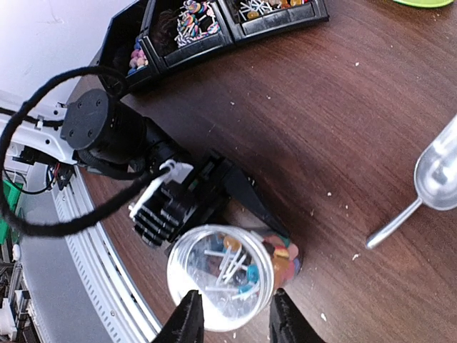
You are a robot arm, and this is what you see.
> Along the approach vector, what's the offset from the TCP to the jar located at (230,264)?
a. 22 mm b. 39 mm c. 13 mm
b.
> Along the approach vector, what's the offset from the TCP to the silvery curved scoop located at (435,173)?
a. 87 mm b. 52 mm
a.
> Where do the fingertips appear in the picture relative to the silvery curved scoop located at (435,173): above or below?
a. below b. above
a.
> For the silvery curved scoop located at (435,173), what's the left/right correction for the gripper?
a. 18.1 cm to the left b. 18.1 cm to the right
b.
